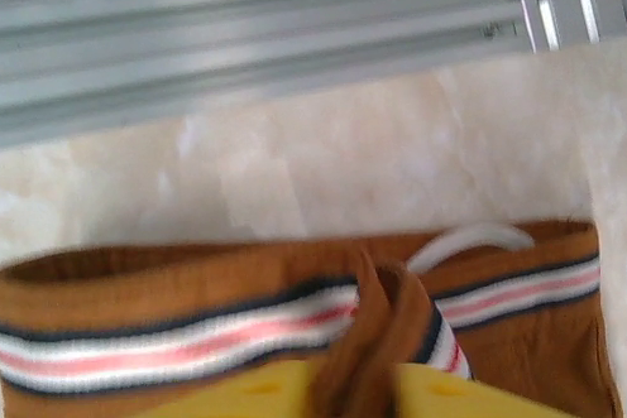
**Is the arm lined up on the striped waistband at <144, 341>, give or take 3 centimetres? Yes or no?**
No.

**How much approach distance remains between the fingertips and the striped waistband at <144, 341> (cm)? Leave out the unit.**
2.9

